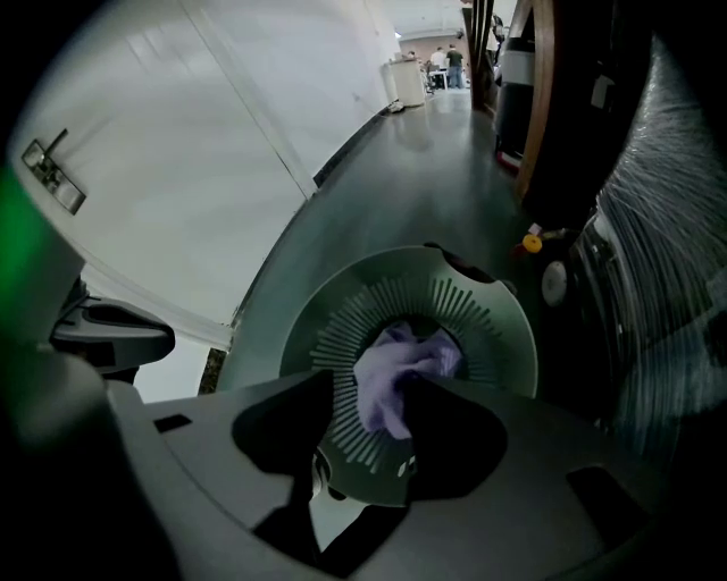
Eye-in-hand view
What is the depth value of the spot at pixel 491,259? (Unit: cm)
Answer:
~49.4 centimetres
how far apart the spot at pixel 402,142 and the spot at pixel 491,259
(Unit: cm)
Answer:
~121.7 centimetres
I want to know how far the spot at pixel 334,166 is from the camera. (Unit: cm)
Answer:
~114.2 centimetres
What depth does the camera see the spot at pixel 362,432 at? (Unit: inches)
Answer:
~12.2 inches
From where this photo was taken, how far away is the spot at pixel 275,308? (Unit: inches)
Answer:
~26.9 inches
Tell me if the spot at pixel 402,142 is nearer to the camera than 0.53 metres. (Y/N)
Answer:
N
